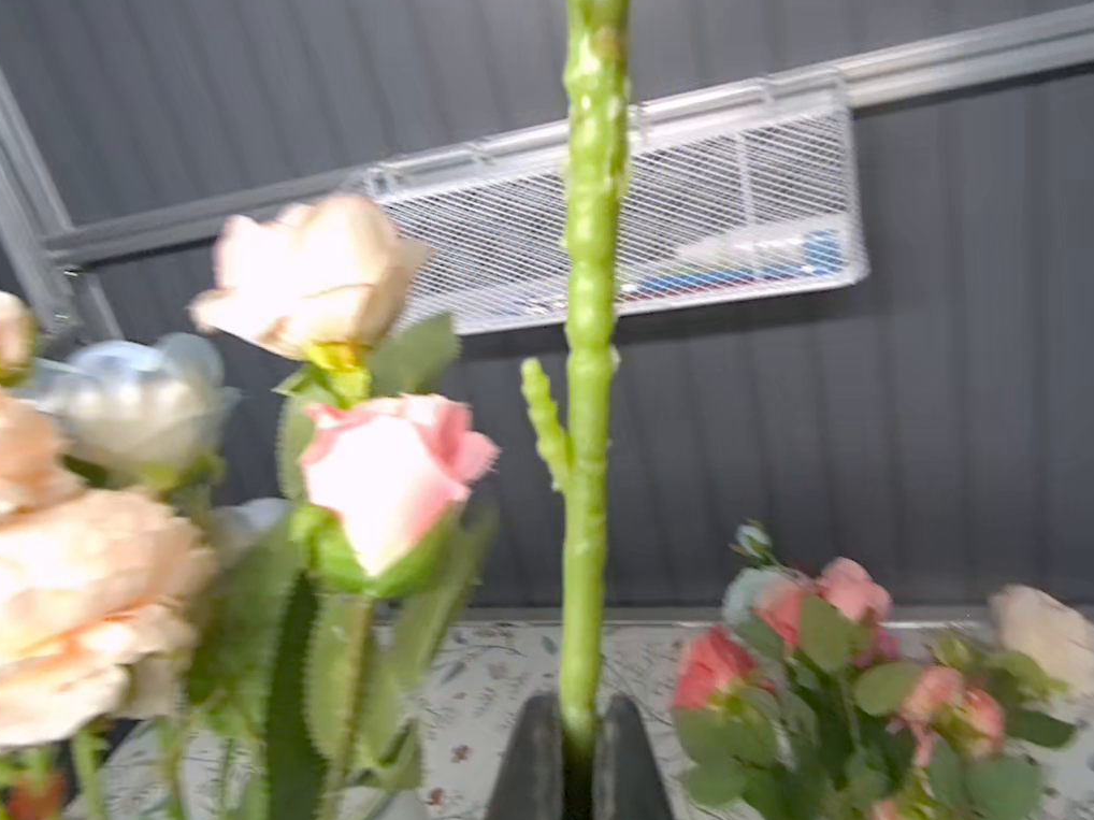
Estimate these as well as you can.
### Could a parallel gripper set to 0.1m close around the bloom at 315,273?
Yes.

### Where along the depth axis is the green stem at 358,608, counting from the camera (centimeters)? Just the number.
21.7

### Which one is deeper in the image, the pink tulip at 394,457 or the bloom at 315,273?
bloom

